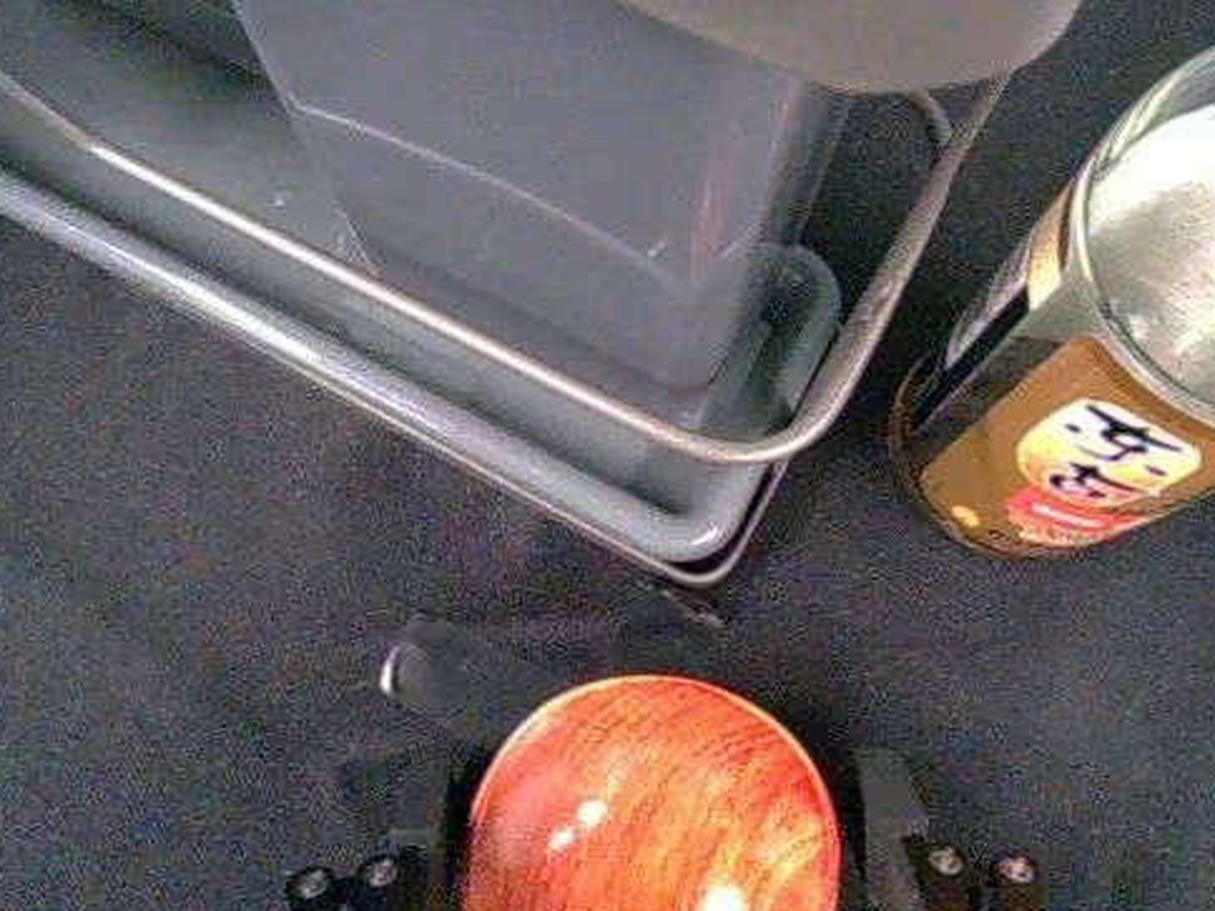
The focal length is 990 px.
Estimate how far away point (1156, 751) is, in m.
0.186
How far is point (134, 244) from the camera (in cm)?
19.5
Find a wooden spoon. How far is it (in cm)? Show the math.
Position in the image: (651, 821)
Endpoints: (468, 854), (836, 826)
Size in the image = √((836 − 468)² + (854 − 826)²) = 369 px
Actual size ≈ 6.2 cm
Distance from the camera = focal length × actual size / size in the image = 990 × 6.2 / 369 = 16.6 cm
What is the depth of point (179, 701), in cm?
19.2
